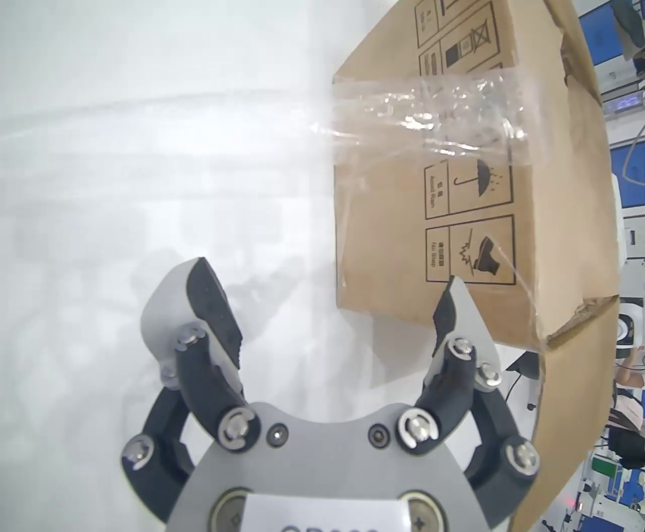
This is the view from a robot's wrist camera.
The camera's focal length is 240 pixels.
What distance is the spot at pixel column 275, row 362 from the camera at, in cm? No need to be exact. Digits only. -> 20
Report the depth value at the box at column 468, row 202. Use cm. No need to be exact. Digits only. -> 13
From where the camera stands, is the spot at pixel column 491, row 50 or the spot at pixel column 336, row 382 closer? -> spot at pixel column 491, row 50
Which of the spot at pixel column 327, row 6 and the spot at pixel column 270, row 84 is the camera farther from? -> spot at pixel column 327, row 6
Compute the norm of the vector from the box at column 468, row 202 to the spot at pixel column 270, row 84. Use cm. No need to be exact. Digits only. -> 19
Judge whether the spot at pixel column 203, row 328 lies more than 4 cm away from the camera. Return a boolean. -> true
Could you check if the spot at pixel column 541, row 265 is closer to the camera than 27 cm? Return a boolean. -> true
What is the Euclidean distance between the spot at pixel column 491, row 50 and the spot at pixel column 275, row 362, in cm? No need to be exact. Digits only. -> 25
